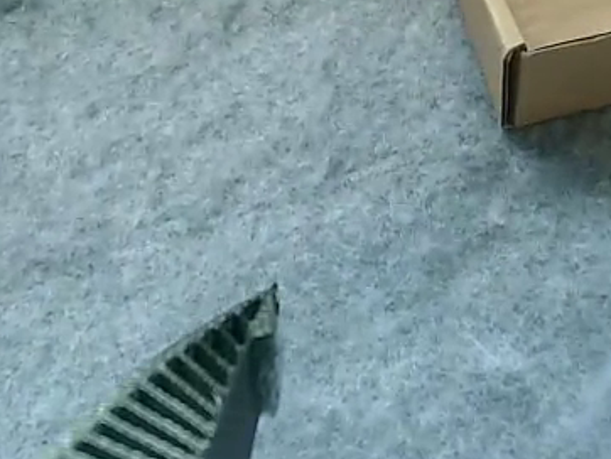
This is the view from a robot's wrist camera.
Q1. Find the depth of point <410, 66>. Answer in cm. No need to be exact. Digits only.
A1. 25

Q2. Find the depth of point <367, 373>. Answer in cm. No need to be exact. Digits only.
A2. 21

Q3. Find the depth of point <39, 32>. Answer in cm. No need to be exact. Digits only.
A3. 28

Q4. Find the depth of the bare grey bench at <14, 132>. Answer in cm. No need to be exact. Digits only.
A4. 27

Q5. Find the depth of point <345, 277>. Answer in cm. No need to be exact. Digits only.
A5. 22

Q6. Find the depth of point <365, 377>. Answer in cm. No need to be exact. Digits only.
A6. 21

